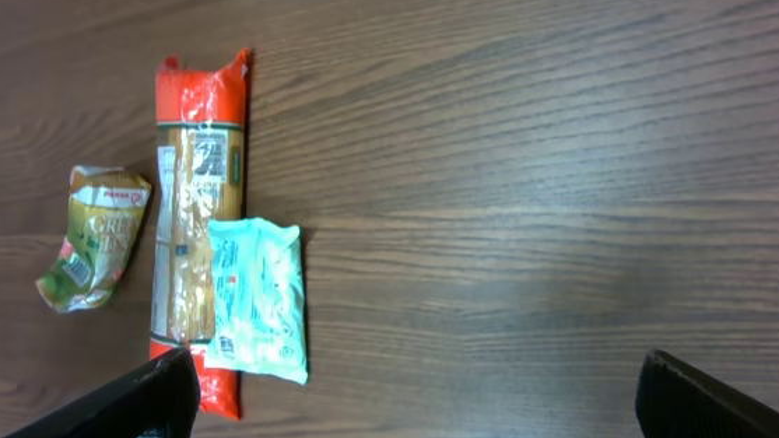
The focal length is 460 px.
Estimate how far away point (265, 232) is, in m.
0.359
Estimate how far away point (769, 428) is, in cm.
6.2
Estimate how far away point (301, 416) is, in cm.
37.7
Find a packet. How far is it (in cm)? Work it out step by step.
Position in the image: (109, 191)
Opposite edges: (68, 311), (115, 168)
Size in the image = sqrt((115 - 68)**2 + (311 - 168)**2) = 151 px
Physical size ~ 14.0 cm
Depth = focal length * physical size / size in the image = 460 * 14.0 / 151 = 42.6 cm
